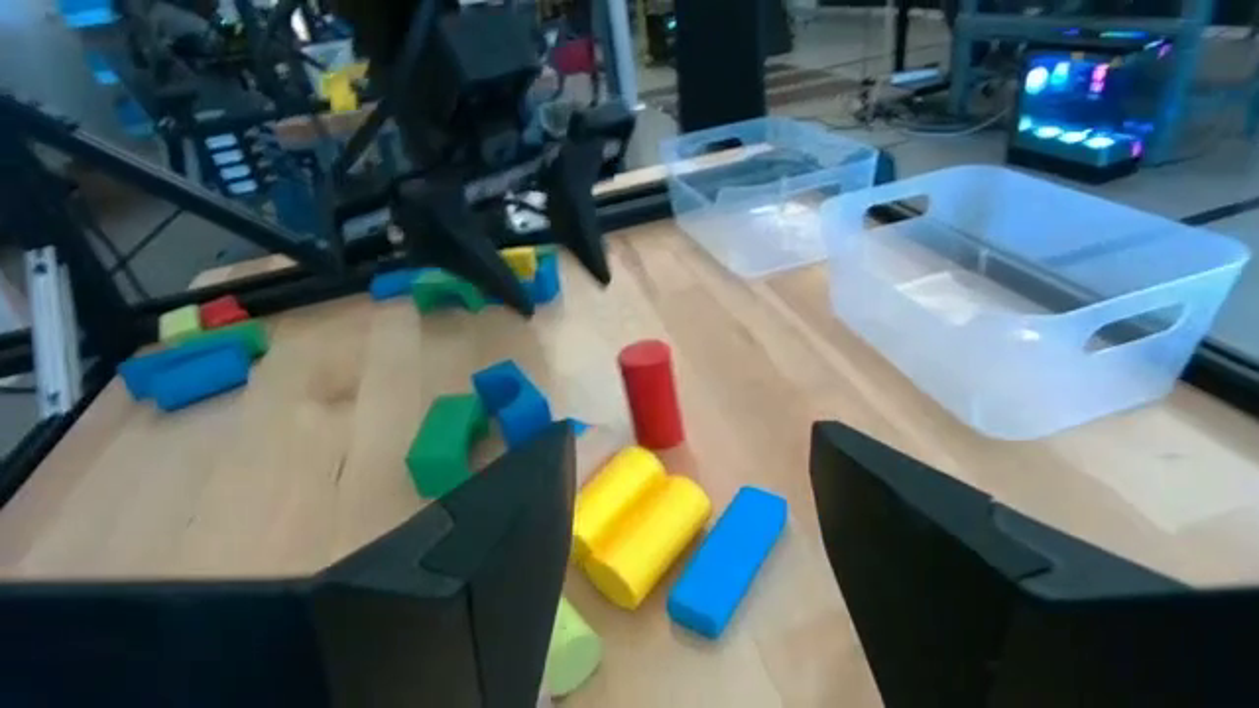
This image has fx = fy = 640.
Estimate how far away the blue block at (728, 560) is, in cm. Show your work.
True size ≈ 2.6 cm
Endpoints: (703, 545), (754, 575)
Size in the image = √((754 − 703)² + (575 − 545)²) = 59 px
Distance from the camera = focal length × true size / size in the image = 640 × 2.6 / 59 = 28.2 cm
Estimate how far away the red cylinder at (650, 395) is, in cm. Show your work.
True size ≈ 6.4 cm
Endpoints: (641, 341), (659, 447)
Size in the image = √((659 − 641)² + (447 − 341)²) = 108 px
Distance from the camera = focal length × true size / size in the image = 640 × 6.4 / 108 = 37.9 cm
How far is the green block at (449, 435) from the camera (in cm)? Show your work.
True size ≈ 6.6 cm
Endpoints: (427, 495), (466, 394)
Size in the image = √((466 − 427)² + (495 − 394)²) = 108 px
Distance from the camera = focal length × true size / size in the image = 640 × 6.6 / 108 = 39.1 cm
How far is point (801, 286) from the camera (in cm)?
52.1
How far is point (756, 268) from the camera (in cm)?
55.0
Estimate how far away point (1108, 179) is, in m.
2.79
